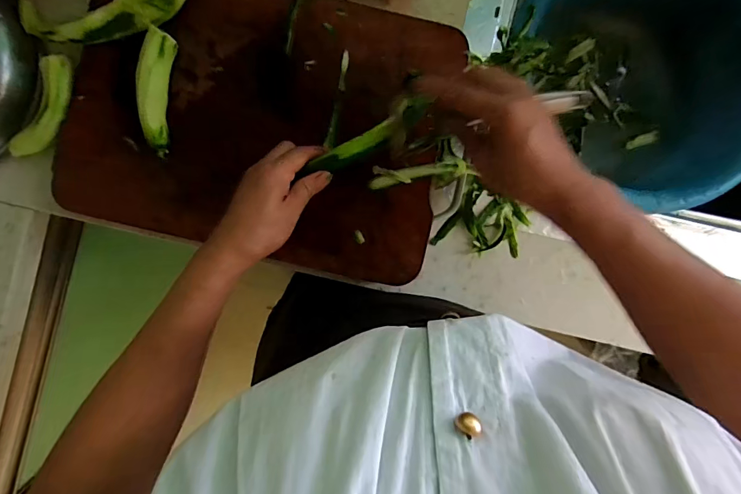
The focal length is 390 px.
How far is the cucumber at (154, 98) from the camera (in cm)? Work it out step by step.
Endpoints: (160, 29), (149, 145)
Physical size ~ 11.8 cm
Size in pixels = sqrt((160 - 149)**2 + (145 - 29)**2) = 117 px
Distance from the camera = focal length * physical size / size in pixels = 390 * 11.8 / 117 = 39.3 cm
